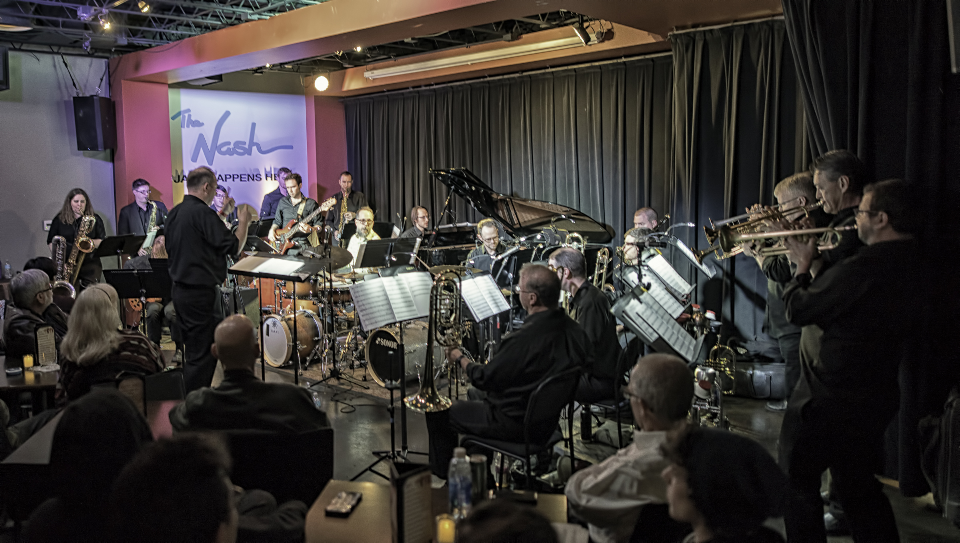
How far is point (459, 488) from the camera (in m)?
2.195
